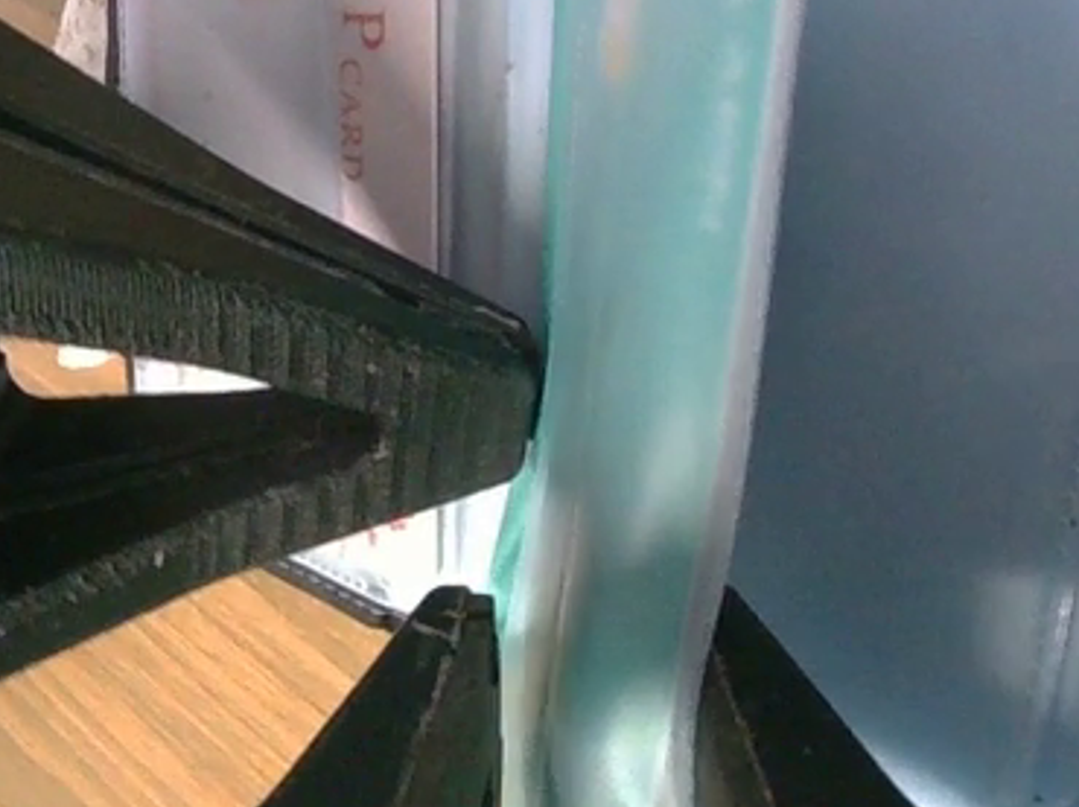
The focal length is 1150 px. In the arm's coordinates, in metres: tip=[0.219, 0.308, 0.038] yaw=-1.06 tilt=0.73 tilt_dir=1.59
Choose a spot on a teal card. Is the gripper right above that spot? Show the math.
Teal card: at (645, 196)
Going straight down, the gripper lands at: (596, 637)
Error right in the image ≈ 0.004 m
Error up in the image ≈ 0.038 m
Image right, in the arm's axes = (cos(yaw), sin(yaw)) = (cos(-1.06), sin(-1.06)) = (0.489, -0.872)
Image up, in the arm's axes = (-sin(yaw), cos(yaw)) = (0.872, 0.489)
Move = error right · image right + error up · image up = 0.004 · (0.489, -0.872) + 0.038 · (0.872, 0.489) = (0.035, 0.015) m
New position = tip + move = (0.219, 0.308) + (0.035, 0.015) = (0.254, 0.323) m
Distance to move = √(0.035² + 0.015²) = 0.038 m
Lined up (within 0.02 m)? 0.038 ≥ 0.02, so no
